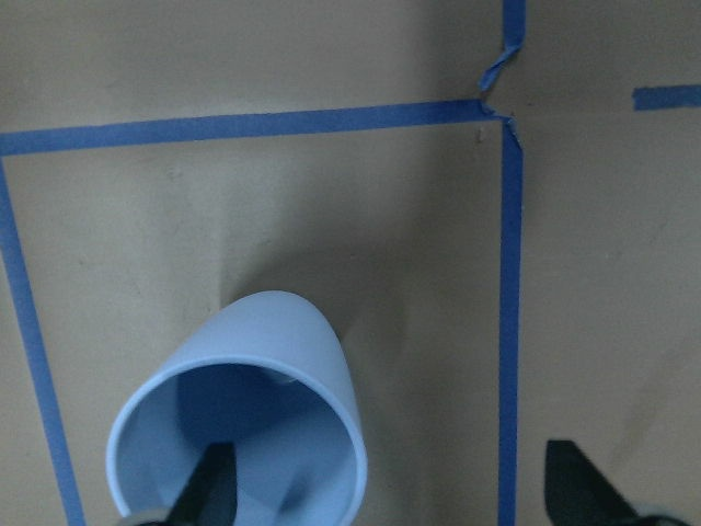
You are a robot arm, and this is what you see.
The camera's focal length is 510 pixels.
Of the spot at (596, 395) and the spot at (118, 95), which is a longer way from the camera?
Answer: the spot at (596, 395)
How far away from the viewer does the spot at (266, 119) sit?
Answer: 22.8 centimetres
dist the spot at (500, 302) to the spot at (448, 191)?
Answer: 6.3 centimetres
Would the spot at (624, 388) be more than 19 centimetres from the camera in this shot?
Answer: yes
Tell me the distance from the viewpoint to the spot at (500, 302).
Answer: 25.3 centimetres
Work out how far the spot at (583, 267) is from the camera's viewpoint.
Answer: 25.0 centimetres
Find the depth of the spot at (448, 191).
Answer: 23.8 centimetres
